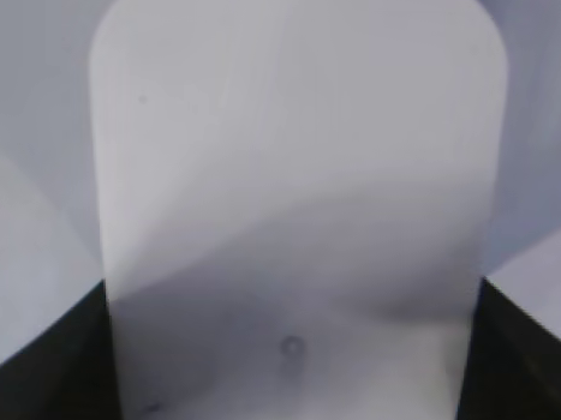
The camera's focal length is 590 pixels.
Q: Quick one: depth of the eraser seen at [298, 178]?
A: approx. 0.09 meters
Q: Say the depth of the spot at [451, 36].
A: approx. 0.08 meters
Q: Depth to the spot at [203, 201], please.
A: approx. 0.09 meters
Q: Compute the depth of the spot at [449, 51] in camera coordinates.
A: approx. 0.08 meters
